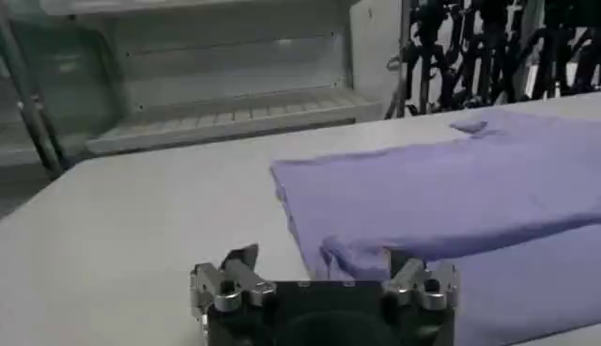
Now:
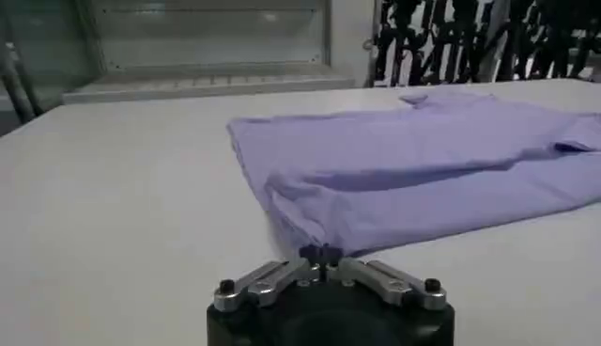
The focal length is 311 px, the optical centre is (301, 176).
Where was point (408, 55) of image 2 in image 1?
[437, 72]
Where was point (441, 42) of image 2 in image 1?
[472, 56]
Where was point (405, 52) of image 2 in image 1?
[433, 69]
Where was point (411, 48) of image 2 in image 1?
[440, 65]
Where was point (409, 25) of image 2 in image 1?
[436, 42]
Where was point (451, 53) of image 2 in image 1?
[482, 66]
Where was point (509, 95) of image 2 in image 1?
[575, 115]
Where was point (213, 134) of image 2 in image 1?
[243, 189]
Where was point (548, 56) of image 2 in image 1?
[593, 60]
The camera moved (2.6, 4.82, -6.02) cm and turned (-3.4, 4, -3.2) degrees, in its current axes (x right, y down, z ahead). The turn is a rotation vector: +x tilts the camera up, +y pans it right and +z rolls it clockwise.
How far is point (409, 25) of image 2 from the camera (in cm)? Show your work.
In image 1: (436, 42)
Lens distortion: small
With the camera's turn undone = (436, 42) rotated by (3.4, -4, 3.2) degrees = (422, 31)
Disparity in x = 422 - 409 = 13 px
Pixels from centre = 422 - 301 = 121 px
Depth = (focal length * move right - pixels from centre * move ahead) / disparity = (311 * 2.6 - 121 * (-6.02)) / 13 = (808.6 - (-728.42)) / 13 = 1537.02 / 13 = 118.2 cm
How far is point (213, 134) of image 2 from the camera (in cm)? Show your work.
In image 1: (243, 189)
Lens distortion: small
With the camera's turn undone = (243, 189) rotated by (3.4, -4, 3.2) degrees = (220, 167)
Disparity in y = 167 - 134 = 33 px
Pixels from centre = 167 - 176 = -9 px
Depth = (focal length * move down - pixels from centre * move ahead) / disparity = (311 * 4.82 - (-9) * (-6.02)) / 33 = (1499.02 - 54.18) / 33 = 1444.84 / 33 = 43.8 cm
